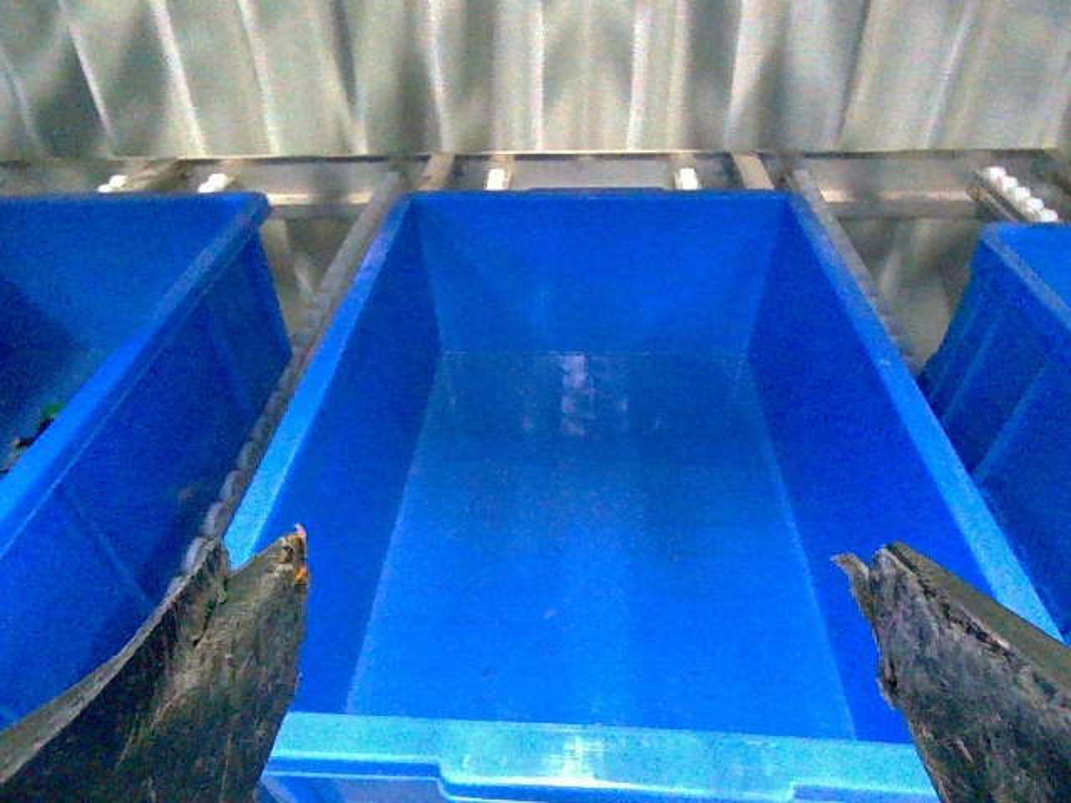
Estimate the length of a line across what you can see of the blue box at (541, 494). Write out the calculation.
Real span ~ 36.1 cm
Endpoints: (248, 493), (978, 497)
Span in pixels = sqrt((978 - 248)**2 + (497 - 493)**2) = 730 px
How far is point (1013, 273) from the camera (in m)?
0.48
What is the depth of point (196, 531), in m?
0.51
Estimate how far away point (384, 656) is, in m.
0.46
